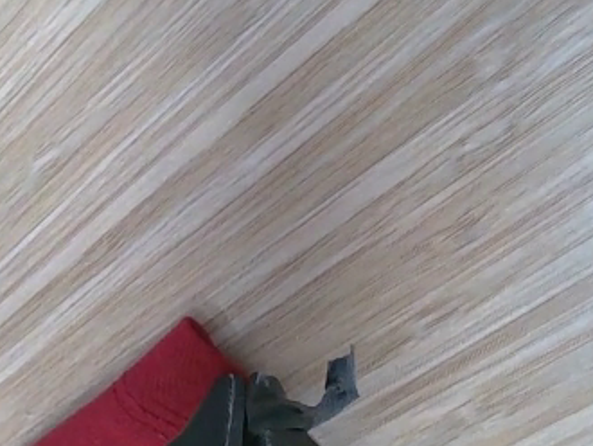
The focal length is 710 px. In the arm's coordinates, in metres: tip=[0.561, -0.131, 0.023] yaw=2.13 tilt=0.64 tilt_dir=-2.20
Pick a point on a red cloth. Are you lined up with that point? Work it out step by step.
Red cloth: pixel (103, 443)
Going straight down, the gripper lands at: (251, 390)
Offset right in the picture ≈ -0.036 m
Offset up in the picture ≈ -0.018 m
Picture right, in the arm's axes = (cos(yaw), sin(yaw)) = (cos(2.13), sin(2.13)) = (-0.531, 0.848)
Picture up, in the arm's axes = (-sin(yaw), cos(yaw)) = (-0.848, -0.531)
Move = offset right · picture right + offset up · picture up = -0.036 · (-0.531, 0.848) + (-0.018) · (-0.848, -0.531) = (0.034, -0.021) m
New position = tip + move = (0.561, -0.131) + (0.034, -0.021) = (0.595, -0.152) m
Length of the move = √(0.034² + (-0.021)²) = 0.040 m
Lined up (within 0.02 m)? 0.040 ≥ 0.02, so no
